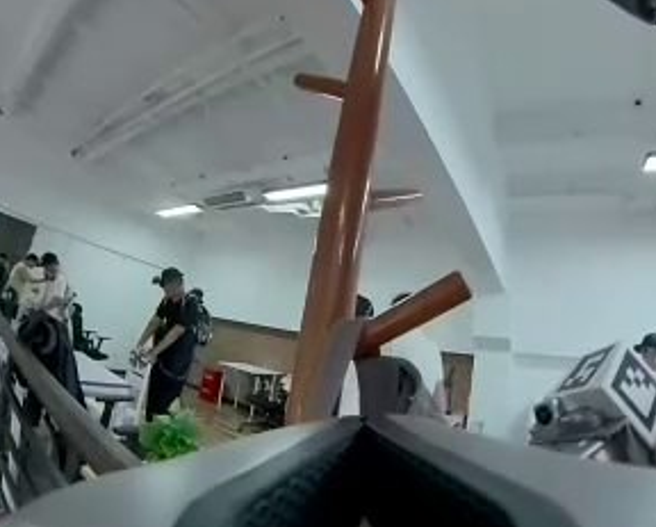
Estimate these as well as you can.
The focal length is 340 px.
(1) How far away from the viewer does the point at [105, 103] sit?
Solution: ~3.46 m.
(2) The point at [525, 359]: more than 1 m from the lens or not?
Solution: Yes.
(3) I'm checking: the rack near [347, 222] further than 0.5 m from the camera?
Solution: No.
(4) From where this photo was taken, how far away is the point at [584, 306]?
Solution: ~3.08 m.
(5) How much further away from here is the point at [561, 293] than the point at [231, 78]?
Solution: ~0.57 m.
